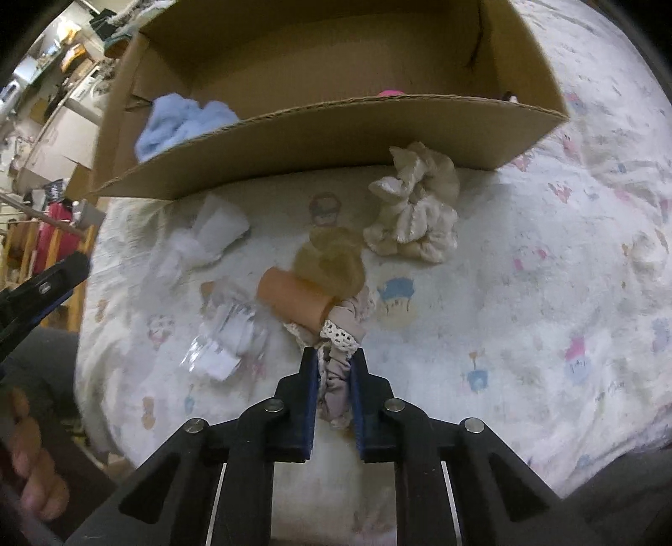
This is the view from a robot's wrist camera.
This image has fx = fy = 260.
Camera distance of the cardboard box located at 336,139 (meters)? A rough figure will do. 0.11
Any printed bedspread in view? yes
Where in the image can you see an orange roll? 294,300
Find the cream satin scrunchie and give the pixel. 414,210
